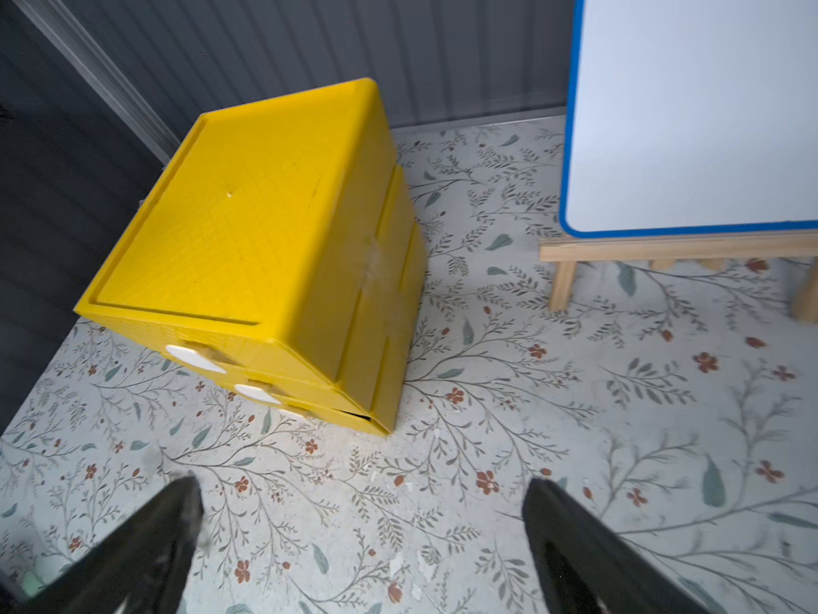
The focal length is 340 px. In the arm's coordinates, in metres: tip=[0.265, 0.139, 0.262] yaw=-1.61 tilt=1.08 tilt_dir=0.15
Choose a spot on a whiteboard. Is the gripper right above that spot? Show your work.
Whiteboard: pixel (719, 131)
Spot straight below the gripper: (465, 530)
Error right in the image ≈ 0.207 m
Error up in the image ≈ 0.201 m
Image right, in the arm's axes = (cos(yaw), sin(yaw)) = (cos(-1.61), sin(-1.61)) = (-0.039, -0.999)
Image up, in the arm's axes = (-sin(yaw), cos(yaw)) = (0.999, -0.039)
Move = error right × image right + error up × image up = 0.207 × (-0.039, -0.999) + 0.201 × (0.999, -0.039) = (0.193, -0.215) m
New position = tip + move = (0.265, 0.139) + (0.193, -0.215) = (0.458, -0.076) m
Distance to move = √(0.193² + (-0.215)²) = 0.289 m
Lined up (within 0.02 m)? 0.289 ≥ 0.02, so no
